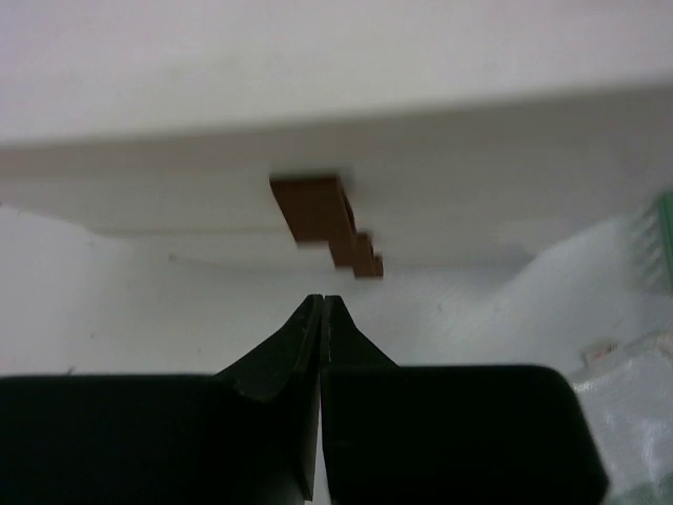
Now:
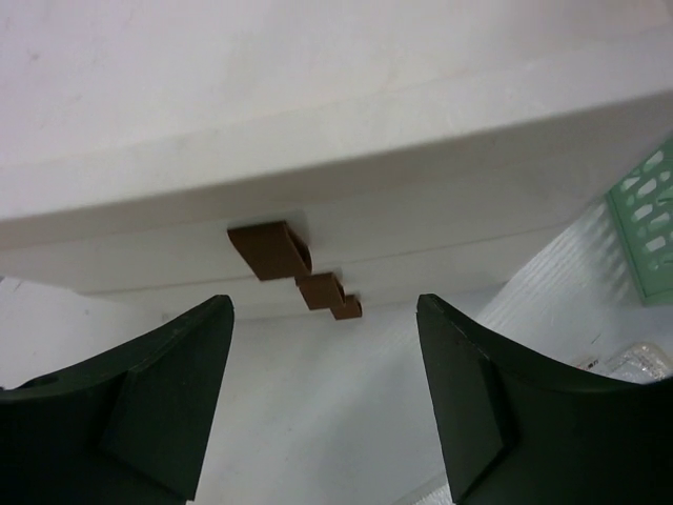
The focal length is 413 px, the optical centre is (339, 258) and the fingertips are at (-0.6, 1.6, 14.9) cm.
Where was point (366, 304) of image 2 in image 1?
[388, 265]
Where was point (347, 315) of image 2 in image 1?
[367, 273]
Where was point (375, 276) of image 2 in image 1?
[409, 239]
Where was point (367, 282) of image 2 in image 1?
[397, 244]
